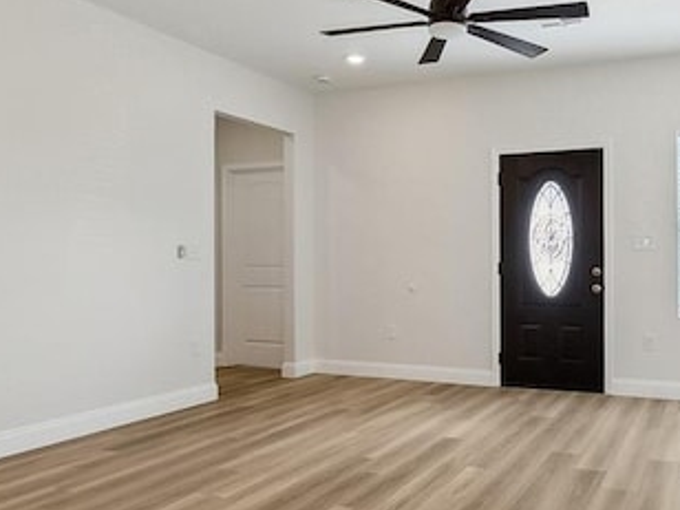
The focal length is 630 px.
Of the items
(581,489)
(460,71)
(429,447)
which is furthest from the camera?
(460,71)

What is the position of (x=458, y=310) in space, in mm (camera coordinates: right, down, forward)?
(1165, 537, 6004)

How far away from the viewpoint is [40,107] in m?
4.50

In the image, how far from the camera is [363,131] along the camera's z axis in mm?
6649

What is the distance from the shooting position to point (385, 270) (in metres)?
6.48

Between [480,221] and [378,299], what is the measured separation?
52.9 inches

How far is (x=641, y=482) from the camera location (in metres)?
3.01

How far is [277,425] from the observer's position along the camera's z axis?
465cm

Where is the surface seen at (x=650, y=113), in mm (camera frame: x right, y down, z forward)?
(2674, -1227, 5092)

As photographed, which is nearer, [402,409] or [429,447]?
[429,447]

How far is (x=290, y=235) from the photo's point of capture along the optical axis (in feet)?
22.1

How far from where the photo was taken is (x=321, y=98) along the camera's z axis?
693cm

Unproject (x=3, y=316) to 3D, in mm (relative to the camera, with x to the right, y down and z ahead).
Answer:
(-1943, 382, 4243)

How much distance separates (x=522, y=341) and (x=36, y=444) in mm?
3789

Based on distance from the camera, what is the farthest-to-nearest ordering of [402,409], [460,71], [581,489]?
1. [460,71]
2. [402,409]
3. [581,489]

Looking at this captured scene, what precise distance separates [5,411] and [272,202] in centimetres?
377

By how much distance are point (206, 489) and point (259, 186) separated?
4609 mm

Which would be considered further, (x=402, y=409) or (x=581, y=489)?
(x=402, y=409)

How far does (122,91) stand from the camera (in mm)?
5004

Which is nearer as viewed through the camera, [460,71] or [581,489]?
[581,489]

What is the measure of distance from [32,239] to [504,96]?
395 centimetres

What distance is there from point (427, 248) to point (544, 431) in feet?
8.30

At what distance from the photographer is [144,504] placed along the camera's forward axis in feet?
10.5
